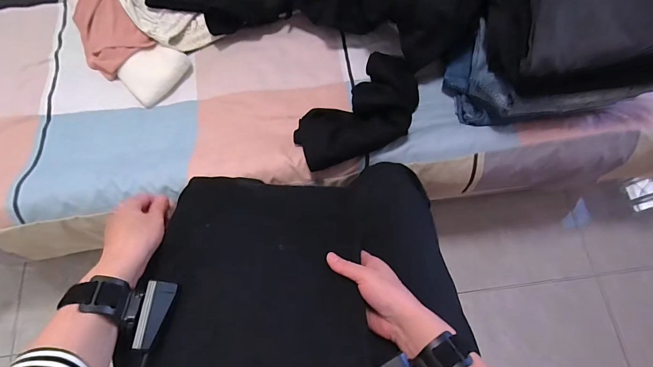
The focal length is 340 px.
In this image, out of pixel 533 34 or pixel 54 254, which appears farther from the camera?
pixel 54 254

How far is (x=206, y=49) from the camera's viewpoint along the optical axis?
738mm

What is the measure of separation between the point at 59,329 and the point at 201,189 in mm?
199

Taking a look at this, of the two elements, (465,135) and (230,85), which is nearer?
(465,135)

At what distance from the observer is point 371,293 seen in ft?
1.230

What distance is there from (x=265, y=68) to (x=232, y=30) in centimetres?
10.5

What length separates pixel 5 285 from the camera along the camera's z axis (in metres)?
0.944

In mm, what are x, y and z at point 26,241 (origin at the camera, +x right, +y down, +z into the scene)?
(-552, 106, 621)

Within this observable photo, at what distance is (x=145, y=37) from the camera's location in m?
0.701

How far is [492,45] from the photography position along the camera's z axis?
0.605m

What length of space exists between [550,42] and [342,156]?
364 mm

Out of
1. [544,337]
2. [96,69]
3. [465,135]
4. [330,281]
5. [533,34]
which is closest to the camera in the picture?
[330,281]

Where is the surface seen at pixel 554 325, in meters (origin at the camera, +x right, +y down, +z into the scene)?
(0.636, 0.397, 0.940)

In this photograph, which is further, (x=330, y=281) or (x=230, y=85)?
(x=230, y=85)

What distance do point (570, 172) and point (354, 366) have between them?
621 mm

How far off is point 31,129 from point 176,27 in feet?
1.161

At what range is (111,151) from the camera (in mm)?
636

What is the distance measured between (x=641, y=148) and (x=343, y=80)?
2.040 feet

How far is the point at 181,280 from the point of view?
1.299 ft

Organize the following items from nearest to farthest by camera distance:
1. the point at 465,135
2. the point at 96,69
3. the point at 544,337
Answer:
the point at 465,135, the point at 96,69, the point at 544,337

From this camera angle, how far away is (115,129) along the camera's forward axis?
2.190ft

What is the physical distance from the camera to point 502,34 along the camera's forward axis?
0.584m

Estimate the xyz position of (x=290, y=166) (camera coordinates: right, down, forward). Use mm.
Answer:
(-67, -31, 620)
